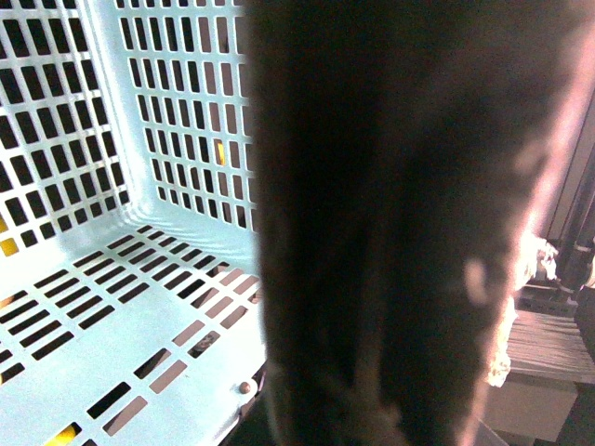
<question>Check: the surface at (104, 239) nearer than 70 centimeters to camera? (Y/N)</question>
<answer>Y</answer>
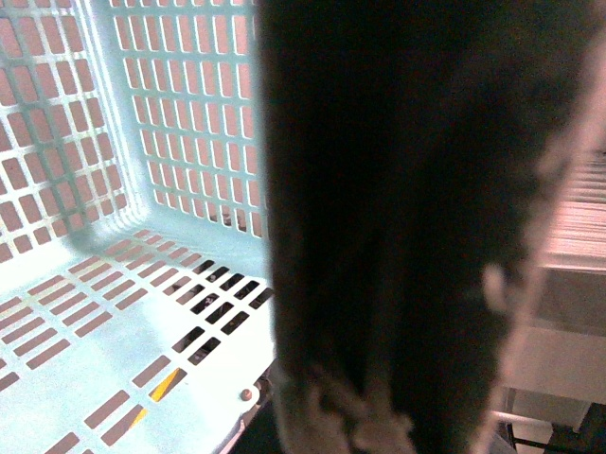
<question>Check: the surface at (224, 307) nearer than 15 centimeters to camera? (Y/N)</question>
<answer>N</answer>
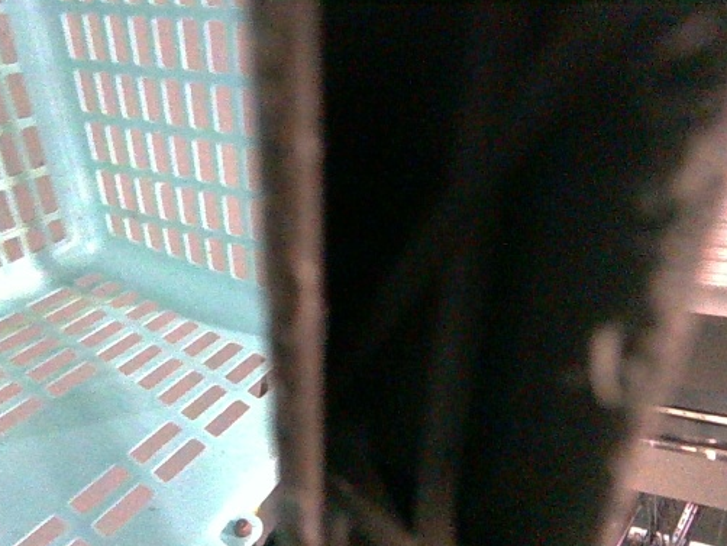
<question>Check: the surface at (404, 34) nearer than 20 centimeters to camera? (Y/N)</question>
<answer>Y</answer>
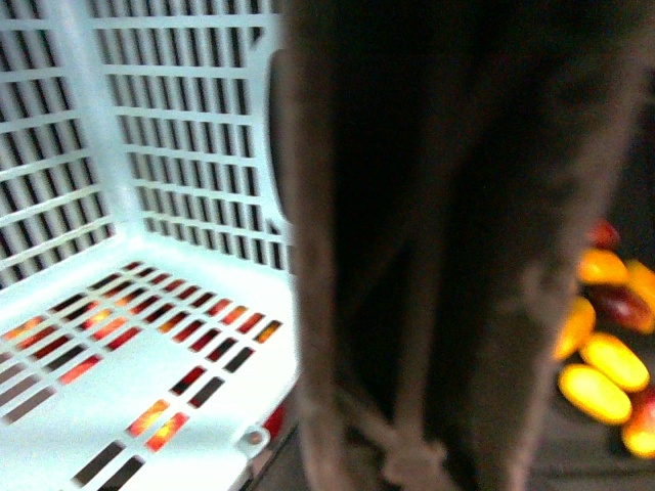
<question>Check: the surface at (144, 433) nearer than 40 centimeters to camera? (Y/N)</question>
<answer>Y</answer>
